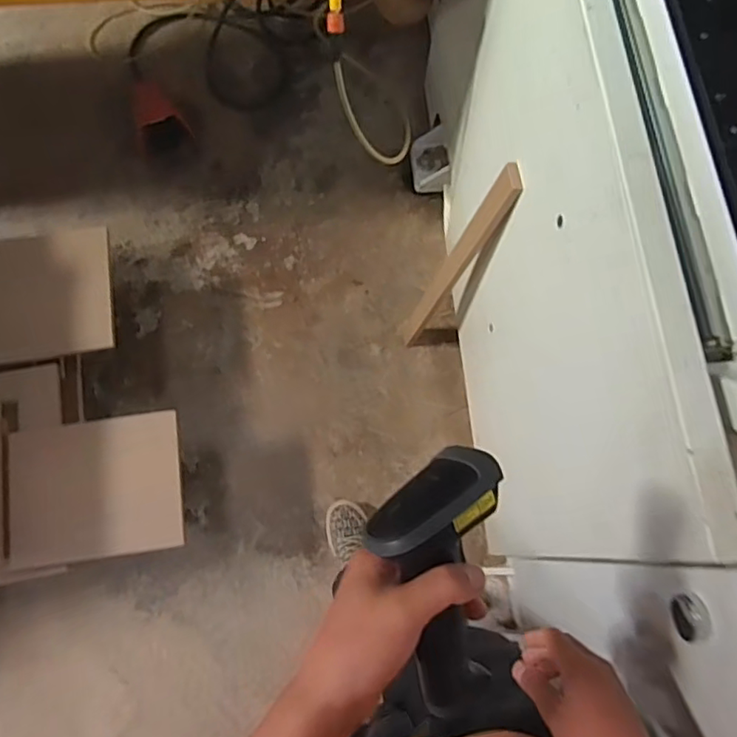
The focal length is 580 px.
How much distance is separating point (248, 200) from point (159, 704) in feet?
4.423

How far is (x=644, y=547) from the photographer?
647 millimetres

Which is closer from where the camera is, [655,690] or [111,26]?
[655,690]

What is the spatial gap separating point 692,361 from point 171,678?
1340 millimetres

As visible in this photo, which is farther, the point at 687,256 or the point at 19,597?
the point at 19,597

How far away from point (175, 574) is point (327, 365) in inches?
25.71

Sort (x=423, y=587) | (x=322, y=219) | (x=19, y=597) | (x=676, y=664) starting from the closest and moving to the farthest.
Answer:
(x=423, y=587) < (x=676, y=664) < (x=19, y=597) < (x=322, y=219)

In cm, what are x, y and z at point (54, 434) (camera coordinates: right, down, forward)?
(-66.9, 14.0, 120.7)

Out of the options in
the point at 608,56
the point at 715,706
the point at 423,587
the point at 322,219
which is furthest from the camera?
the point at 322,219

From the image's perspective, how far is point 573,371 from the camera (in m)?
0.810

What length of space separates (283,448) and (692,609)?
109.5 centimetres

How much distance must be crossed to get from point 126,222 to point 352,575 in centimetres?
154.6

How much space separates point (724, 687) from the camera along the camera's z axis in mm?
505

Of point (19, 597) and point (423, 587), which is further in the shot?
point (19, 597)

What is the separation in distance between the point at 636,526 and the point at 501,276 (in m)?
0.577

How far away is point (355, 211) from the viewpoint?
1687mm

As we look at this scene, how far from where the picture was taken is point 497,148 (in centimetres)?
108.3

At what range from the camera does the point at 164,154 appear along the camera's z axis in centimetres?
175.5

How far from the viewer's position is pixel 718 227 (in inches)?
26.09

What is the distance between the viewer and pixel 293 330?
1.589 m

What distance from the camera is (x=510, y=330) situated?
3.548 feet

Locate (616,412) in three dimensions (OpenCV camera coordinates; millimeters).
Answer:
(288, 51, 685)

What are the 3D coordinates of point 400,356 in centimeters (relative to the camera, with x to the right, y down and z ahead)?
(8.4, -3.2, 156.5)
